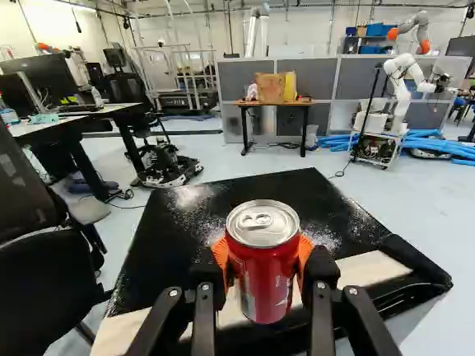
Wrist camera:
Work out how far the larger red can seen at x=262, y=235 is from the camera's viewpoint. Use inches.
5.4 inches
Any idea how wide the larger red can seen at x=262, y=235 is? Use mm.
49 millimetres
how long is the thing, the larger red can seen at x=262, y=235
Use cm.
11.1 centimetres
